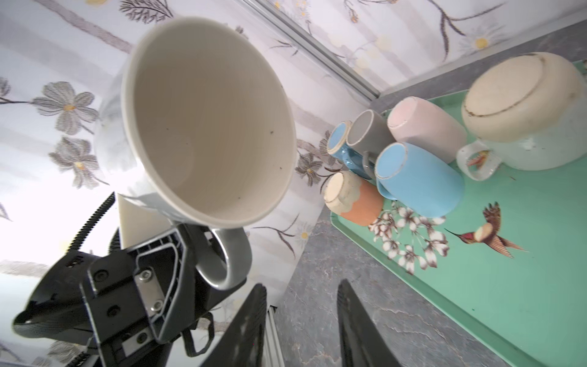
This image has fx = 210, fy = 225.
If something struck the handle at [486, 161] on its right as seen in the photo, would the handle move toward the middle or the edge of the frame?
1. the edge 2. the middle
Answer: 2
Looking through the back of a transparency of this image, is the handle on the left or right of the blue cup at [337, 148]?
1. right 2. left
Answer: 2
If something moved straight from the lens to each object at the same pace, which trip, to the mug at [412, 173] or the blue cup at [337, 148], would be quicker?
1. the mug 2. the blue cup
Answer: 1
